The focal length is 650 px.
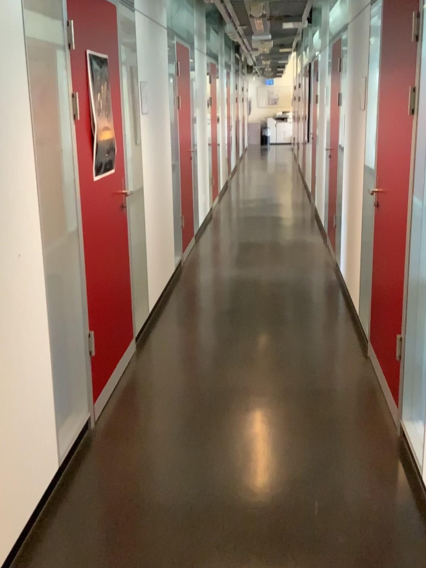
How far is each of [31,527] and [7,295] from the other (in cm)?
93

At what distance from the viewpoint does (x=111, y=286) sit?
3618 millimetres

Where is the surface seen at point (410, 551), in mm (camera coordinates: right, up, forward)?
(701, -949, 2347)

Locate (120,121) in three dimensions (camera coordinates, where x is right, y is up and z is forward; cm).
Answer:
(-54, 95, 376)

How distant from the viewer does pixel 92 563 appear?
232cm

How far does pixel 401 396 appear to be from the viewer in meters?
3.09

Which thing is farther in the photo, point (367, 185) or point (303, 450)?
point (367, 185)

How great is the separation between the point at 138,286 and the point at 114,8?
1798mm

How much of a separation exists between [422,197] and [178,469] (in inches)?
61.9

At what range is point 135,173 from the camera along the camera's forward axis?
4245mm

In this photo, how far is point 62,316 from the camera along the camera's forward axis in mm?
2855

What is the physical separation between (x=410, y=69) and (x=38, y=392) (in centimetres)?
224

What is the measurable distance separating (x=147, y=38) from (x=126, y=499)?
320cm

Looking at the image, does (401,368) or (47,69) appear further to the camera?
(401,368)

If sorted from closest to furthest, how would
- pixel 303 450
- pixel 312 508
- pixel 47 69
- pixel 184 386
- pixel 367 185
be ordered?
pixel 312 508
pixel 47 69
pixel 303 450
pixel 184 386
pixel 367 185

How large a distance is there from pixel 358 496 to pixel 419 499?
0.24 meters

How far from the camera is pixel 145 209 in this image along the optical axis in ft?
14.8

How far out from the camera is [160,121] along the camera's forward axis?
485 centimetres

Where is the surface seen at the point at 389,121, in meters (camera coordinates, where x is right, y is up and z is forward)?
(0.96, 0.88, 3.47)

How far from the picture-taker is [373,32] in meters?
3.65

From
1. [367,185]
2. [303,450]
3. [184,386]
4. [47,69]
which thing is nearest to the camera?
[47,69]

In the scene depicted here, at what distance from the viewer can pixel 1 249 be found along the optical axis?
2126 mm

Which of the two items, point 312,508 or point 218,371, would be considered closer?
point 312,508
